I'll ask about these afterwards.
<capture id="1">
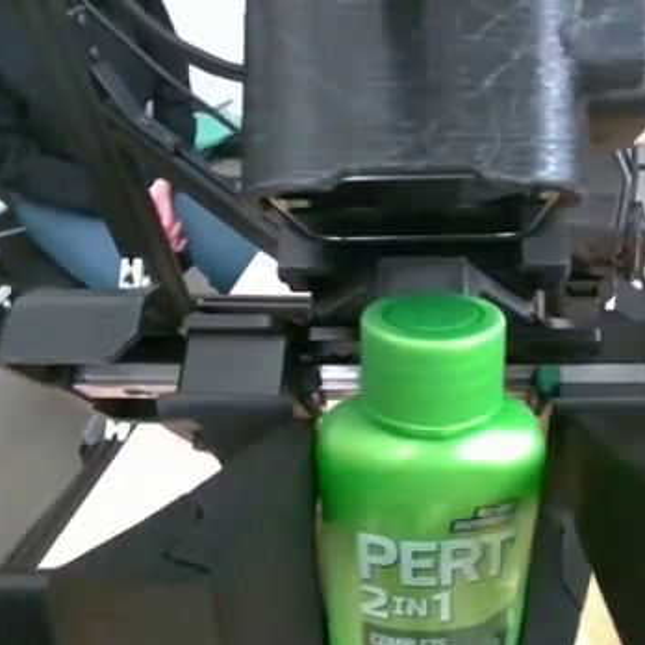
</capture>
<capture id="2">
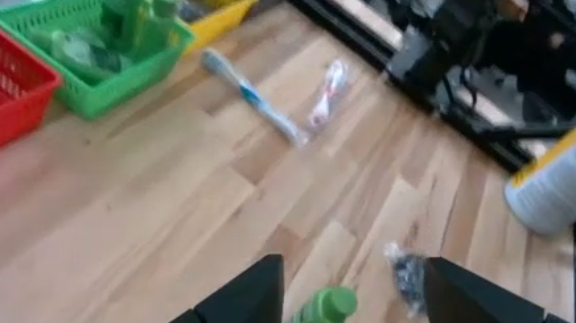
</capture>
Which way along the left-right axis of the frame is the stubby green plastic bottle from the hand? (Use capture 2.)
left
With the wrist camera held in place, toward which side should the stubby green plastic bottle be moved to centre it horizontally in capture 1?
left
